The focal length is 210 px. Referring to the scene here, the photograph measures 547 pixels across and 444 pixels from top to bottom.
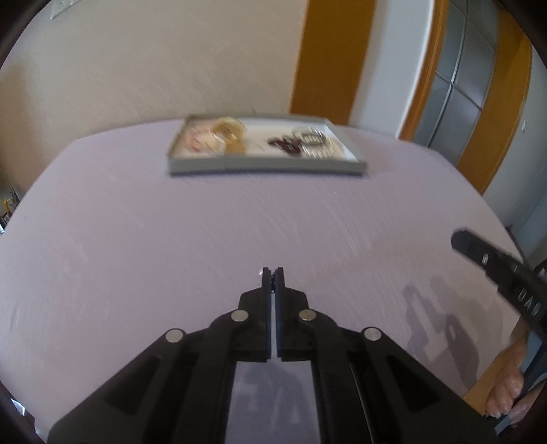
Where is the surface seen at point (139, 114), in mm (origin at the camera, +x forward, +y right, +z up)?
(395, -335, 272)

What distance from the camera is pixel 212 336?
6.5cm

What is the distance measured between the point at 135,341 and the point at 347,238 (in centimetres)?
22.4

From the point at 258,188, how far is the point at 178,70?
368 mm

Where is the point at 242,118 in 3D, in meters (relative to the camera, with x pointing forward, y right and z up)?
(0.393, -0.065, 0.219)

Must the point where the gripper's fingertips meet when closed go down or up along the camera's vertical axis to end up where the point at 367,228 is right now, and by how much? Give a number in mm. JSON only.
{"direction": "up", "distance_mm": 30}

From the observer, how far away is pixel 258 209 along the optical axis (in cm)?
23.1

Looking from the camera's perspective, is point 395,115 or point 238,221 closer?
point 238,221

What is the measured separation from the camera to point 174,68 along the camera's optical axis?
1.109 feet

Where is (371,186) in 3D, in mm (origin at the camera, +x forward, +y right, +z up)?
(300, 152, 58)

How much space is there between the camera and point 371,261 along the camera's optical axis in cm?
20.0

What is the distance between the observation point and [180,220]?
0.21 meters

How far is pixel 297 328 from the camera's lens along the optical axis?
0.08m

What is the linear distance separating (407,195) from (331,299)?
24.8 cm

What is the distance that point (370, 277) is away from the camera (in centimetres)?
18.6

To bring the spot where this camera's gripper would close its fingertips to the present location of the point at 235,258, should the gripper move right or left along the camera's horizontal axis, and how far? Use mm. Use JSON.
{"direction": "left", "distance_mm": 34}

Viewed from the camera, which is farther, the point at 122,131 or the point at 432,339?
the point at 122,131

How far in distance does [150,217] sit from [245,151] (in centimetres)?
17.5

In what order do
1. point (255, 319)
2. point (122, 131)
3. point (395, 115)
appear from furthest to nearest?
point (395, 115) → point (122, 131) → point (255, 319)

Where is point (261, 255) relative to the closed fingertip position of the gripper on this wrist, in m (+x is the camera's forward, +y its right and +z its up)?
(0.060, -0.011, 0.006)

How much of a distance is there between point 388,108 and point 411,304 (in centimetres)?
54.7

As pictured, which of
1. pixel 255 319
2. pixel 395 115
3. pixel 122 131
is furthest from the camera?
pixel 395 115

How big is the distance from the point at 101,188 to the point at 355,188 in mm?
375

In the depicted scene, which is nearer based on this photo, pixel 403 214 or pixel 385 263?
pixel 385 263

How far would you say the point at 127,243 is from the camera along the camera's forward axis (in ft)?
0.58

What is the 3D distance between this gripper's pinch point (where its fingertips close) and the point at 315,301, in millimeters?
57

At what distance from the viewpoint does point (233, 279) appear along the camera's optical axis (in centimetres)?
17.0
